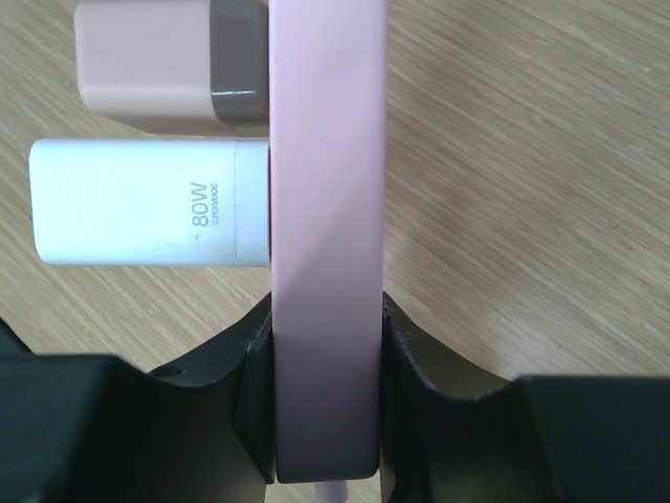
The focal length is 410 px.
Prompt: If you measured straight from the point at x=121, y=200 to the pink plug near x=167, y=63 with a ruler, what would you get? Report lengths in meters. Digits only.
Response: 0.032

Prompt: If you measured straight from the point at x=5, y=315 to the point at x=602, y=401 with a ruler, what would you get? Report lengths in meters. Digits only.
Response: 0.454

Prompt: If you measured straight from the point at x=635, y=27 to the point at x=235, y=462 with a ruler, what would you get? Report lengths in meters. Digits only.
Response: 0.282

Prompt: If you measured straight from the point at x=243, y=36 to the point at x=18, y=31 with a ruler, what would you get? Report lengths in meters. Digits only.
Response: 0.394

Prompt: How far does the camera sit from the pink plug near x=167, y=63? Report lengths in meters. Digits only.
Response: 0.091

Prompt: Find the depth of the point at x=5, y=315. Report lengths in meters. Digits only.
Response: 0.360

Prompt: How much extra depth does the point at x=18, y=31 have over the point at x=635, y=27? Report lengths in meters. Digits only.
Response: 0.135

